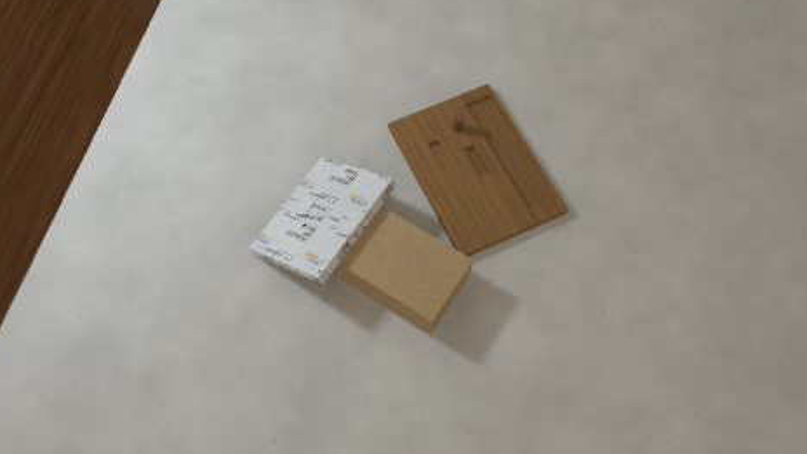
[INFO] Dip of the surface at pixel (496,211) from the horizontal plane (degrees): 0
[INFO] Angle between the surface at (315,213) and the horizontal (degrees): 26
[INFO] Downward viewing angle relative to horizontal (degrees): 64
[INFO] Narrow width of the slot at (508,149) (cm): 2.9
